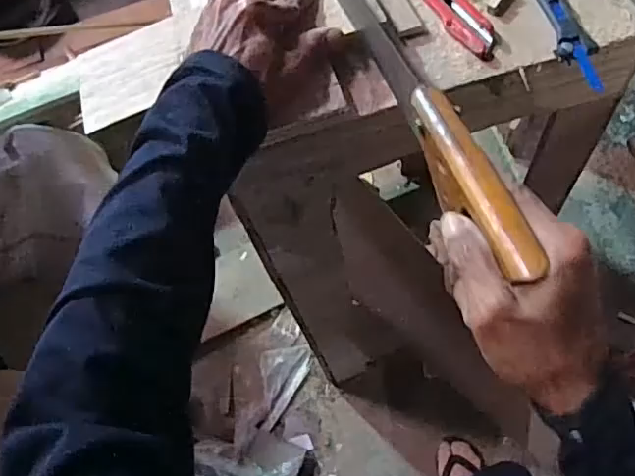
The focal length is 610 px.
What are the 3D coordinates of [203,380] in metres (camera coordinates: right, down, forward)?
(-0.271, 0.335, 1.380)

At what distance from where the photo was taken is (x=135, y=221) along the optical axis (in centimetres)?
33.9

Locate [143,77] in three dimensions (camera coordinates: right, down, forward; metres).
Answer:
(-0.140, -0.126, 0.455)

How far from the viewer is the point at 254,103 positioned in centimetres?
39.9

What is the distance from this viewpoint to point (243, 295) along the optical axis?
140.9 cm

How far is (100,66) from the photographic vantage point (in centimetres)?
46.8

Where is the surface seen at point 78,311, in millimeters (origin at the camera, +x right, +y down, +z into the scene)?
(-128, 39, 304)

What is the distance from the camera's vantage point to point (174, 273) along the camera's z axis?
34.7 cm

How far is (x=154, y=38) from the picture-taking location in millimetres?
474

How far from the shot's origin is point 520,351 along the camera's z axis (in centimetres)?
27.0

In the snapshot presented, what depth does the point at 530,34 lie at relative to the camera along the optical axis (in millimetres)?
460

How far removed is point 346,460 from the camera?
1.286 metres
